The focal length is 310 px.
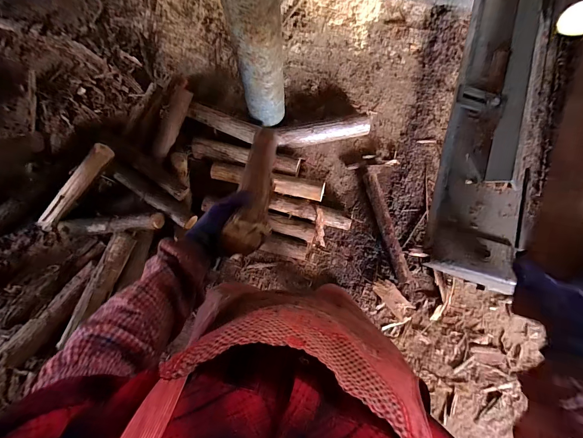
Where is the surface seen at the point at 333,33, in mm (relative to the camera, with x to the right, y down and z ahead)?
(228, -994, 1641)

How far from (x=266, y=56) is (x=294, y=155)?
1.654 ft

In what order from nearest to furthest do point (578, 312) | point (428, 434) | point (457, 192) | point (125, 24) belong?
point (428, 434), point (578, 312), point (457, 192), point (125, 24)

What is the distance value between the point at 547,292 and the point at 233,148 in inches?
48.79

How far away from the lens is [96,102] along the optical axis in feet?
5.097

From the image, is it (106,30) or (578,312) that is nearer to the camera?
(578,312)

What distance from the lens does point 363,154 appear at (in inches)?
59.20

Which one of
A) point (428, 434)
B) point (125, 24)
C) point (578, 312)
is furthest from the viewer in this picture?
point (125, 24)

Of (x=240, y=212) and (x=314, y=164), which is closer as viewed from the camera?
(x=240, y=212)

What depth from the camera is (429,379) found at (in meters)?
1.326

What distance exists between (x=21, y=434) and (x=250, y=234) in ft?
1.123

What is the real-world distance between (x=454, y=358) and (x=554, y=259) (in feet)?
3.797

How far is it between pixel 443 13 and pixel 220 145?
143.6cm

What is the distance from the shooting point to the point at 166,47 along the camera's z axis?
159.4cm

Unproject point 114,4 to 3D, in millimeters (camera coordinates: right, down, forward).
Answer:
(-954, -1156, 1657)

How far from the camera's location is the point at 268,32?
883 mm

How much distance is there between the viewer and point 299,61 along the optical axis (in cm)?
159.3

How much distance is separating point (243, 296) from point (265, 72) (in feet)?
2.628

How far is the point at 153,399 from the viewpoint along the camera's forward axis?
206 mm

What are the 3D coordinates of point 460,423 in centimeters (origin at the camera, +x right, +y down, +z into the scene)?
(70.3, 84.6, 129.4)

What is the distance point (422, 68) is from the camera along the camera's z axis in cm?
162.4

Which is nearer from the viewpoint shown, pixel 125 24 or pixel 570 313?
pixel 570 313

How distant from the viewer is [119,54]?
62.17 inches
